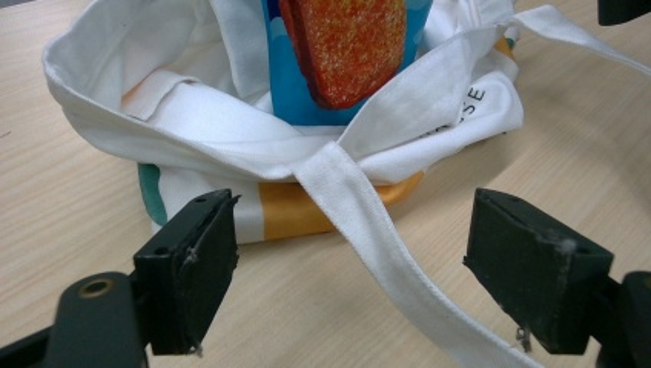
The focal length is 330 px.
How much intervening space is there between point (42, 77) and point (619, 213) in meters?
0.42

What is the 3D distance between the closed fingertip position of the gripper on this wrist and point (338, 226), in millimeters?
28

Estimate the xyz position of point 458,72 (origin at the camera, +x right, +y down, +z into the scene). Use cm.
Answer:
(7.6, -6.4, 18.9)

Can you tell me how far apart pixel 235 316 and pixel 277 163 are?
7.6 centimetres

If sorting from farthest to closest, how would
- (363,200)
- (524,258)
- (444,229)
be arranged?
(444,229)
(363,200)
(524,258)

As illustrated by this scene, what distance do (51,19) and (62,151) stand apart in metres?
0.19

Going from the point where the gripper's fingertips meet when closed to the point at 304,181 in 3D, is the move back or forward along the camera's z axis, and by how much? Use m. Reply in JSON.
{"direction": "forward", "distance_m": 0.034}

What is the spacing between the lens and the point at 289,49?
0.582 ft

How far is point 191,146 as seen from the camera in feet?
0.49

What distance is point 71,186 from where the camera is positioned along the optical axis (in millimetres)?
202

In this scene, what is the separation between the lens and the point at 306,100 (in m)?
0.20

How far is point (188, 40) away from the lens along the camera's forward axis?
0.23 m

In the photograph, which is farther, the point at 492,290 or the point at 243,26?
the point at 243,26

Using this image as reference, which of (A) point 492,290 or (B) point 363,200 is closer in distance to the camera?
(A) point 492,290

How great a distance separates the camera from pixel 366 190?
0.14m

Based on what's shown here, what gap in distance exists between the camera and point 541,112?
0.855 feet

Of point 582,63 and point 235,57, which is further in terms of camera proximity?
point 582,63

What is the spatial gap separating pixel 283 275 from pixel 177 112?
111 mm

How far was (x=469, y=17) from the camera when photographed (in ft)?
0.87

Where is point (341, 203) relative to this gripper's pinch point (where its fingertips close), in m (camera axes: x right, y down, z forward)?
(-0.003, 0.001, 0.028)

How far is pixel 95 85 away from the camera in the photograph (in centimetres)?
17.1

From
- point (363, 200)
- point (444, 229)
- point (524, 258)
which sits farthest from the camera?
point (444, 229)

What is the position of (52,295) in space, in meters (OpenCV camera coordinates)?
(-0.135, 0.055, 0.163)

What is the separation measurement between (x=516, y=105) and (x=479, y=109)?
23 millimetres

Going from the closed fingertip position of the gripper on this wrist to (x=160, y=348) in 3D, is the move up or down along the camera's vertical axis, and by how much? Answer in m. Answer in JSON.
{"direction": "down", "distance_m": 0.027}

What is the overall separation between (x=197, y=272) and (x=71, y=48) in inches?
5.92

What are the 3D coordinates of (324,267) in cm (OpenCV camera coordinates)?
(-0.1, 4.4, 17.6)
